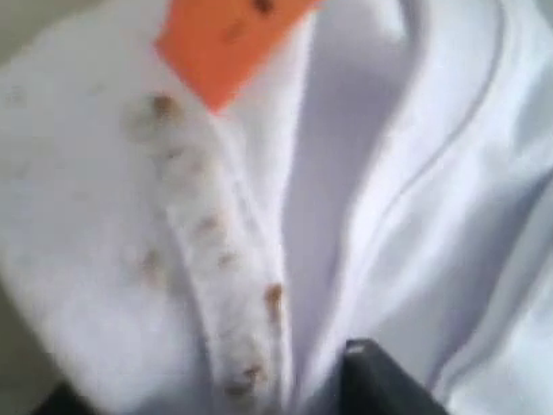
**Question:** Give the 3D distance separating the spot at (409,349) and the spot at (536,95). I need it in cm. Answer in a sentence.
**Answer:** My estimate is 6.9 centimeters.

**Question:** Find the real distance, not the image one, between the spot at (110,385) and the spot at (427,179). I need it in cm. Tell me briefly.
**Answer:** Roughly 8.5 centimeters.

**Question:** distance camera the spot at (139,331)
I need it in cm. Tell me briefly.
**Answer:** Somewhere near 8.5 centimeters.

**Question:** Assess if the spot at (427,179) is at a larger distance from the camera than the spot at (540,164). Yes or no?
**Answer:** no

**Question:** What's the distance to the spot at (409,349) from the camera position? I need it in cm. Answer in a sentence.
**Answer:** That's 14.8 centimeters.

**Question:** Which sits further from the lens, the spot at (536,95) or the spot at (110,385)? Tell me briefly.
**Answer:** Probably the spot at (536,95).

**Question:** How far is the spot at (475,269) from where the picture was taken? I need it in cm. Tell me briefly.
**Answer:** Estimated at 16.1 centimeters.

